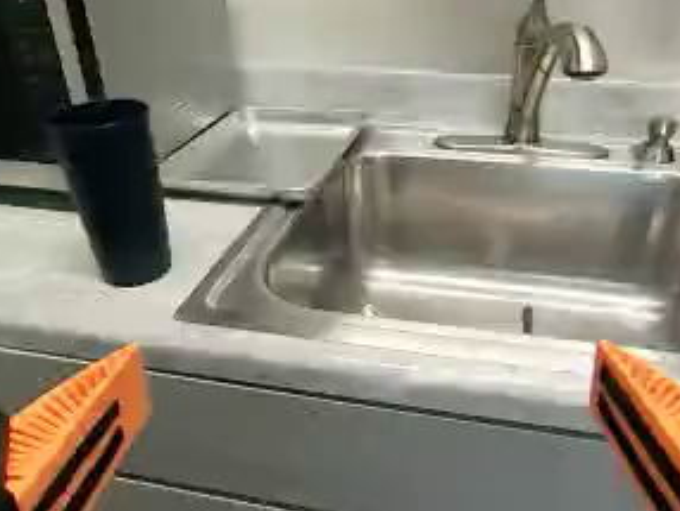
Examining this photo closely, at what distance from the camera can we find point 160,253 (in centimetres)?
57.0

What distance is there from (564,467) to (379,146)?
1.839ft

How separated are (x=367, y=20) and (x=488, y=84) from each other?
226mm

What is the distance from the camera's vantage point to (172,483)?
1.962ft

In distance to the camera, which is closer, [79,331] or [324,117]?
[79,331]

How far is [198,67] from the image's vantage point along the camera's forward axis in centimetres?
84.4

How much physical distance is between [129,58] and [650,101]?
75.3 cm

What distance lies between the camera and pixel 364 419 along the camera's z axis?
0.48m

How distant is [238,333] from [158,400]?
0.10 meters

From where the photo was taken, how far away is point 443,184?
855 millimetres

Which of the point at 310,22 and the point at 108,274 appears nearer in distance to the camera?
the point at 108,274

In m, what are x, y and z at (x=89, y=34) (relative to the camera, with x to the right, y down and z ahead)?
(-0.267, -0.236, 0.603)

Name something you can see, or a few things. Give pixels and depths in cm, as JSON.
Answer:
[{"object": "sink", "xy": [533, 245], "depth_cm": 85.6}, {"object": "faucet", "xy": [533, 74], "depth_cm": 75.7}, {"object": "dark cup", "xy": [108, 191], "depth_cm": 51.5}, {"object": "worktop", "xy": [29, 260], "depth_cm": 61.8}, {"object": "metal tray", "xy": [260, 153], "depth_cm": 86.7}]

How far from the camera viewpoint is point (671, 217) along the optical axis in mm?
771

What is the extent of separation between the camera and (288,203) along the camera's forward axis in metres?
0.71

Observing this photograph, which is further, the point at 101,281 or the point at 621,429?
the point at 101,281

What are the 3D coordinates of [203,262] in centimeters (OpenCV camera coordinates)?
(-14.3, 0.8, 60.1)

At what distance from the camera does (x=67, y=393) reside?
15.3 centimetres
